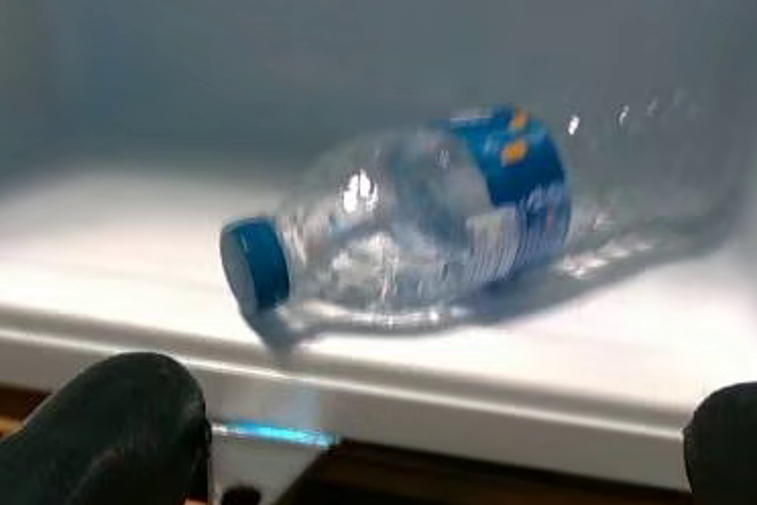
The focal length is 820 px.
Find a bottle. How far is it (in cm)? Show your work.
Position in the image: (414, 225)
Opposite edges: (441, 124), (486, 287)
Span in pixels = √((486 - 441)² + (287 - 124)²) = 169 px
Actual span ≈ 5.5 cm
Distance from the camera = focal length × actual span / span in pixels = 820 × 5.5 / 169 = 26.7 cm
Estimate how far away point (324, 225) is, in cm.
26.4
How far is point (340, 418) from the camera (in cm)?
25.4
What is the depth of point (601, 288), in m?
0.283
